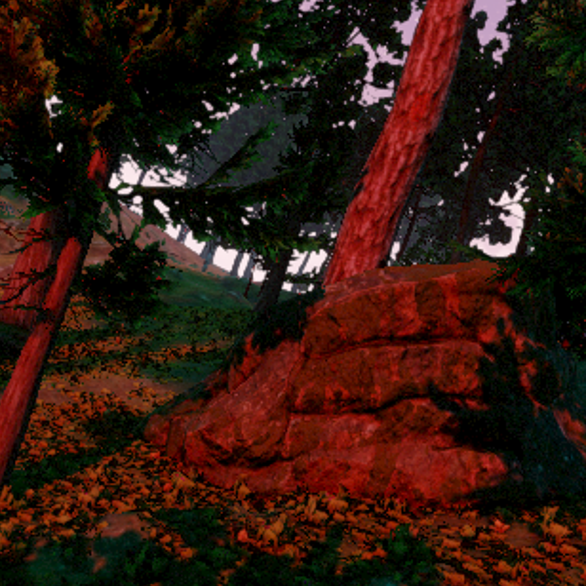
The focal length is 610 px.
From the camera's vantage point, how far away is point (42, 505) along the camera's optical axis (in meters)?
11.6

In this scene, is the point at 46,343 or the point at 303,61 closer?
the point at 46,343

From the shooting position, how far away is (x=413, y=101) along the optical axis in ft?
54.1

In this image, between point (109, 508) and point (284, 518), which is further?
point (109, 508)

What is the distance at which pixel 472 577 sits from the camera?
798cm

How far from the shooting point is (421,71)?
54.3ft

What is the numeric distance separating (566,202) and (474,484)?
8901mm

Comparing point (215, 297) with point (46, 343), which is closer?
point (46, 343)

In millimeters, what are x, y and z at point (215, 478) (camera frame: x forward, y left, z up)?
(13653, 1776, -4289)

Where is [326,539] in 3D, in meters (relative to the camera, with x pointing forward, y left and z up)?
(10.46, -0.58, -4.36)

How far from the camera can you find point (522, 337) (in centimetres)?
1340

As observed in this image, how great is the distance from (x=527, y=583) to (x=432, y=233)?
63679 millimetres

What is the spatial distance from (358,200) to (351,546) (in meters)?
9.15

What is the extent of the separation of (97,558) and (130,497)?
3.40 metres

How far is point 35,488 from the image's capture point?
1245cm

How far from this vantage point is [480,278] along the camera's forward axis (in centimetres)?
1318

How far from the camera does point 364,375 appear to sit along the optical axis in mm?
12695

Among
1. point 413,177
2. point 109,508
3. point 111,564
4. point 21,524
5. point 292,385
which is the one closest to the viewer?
point 111,564

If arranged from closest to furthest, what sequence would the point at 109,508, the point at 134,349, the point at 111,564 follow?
1. the point at 111,564
2. the point at 109,508
3. the point at 134,349

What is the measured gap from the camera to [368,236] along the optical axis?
1609 centimetres

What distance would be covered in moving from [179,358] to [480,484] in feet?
55.5

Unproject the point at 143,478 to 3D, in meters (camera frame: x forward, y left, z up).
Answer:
(13.58, 3.43, -4.28)

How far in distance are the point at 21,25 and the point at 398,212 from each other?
10058mm
